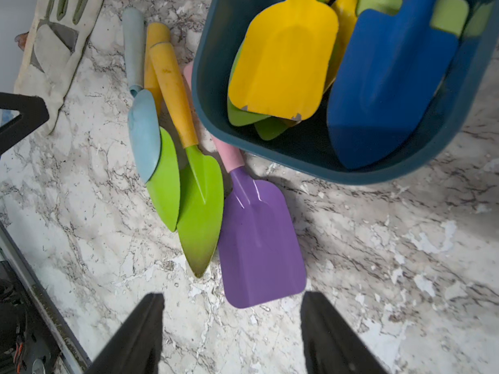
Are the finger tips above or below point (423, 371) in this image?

In the image, the finger tips are above point (423, 371).

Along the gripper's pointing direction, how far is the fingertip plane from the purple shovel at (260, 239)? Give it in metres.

Around 0.109 m forward.

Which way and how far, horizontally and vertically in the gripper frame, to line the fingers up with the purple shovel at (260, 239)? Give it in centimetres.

Move 2.8 cm right and 6.9 cm down.

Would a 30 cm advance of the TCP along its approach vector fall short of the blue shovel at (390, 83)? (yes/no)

No

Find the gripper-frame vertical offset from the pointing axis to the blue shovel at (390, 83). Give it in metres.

Move 0.049 m up.

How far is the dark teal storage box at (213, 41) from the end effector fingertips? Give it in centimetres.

17.3 cm, roughly.

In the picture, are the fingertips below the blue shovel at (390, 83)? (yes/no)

Yes.

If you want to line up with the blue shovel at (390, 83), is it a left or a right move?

It's right for the blue shovel at (390, 83).

